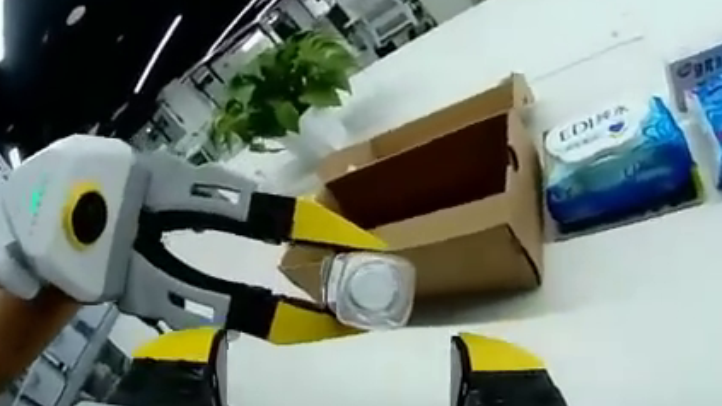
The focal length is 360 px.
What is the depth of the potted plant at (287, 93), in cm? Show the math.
Actual size ≈ 24.3 cm
Opposite edges: (229, 83), (338, 103)
Size in pixels = √((338 - 229)² + (103 - 83)²) = 111 px
Depth = focal length × actual size / size in pixels = 360 × 24.3 / 111 = 78.8 cm
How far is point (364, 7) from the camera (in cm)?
322.0
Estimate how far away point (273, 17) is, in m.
5.327
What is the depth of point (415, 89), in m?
0.818
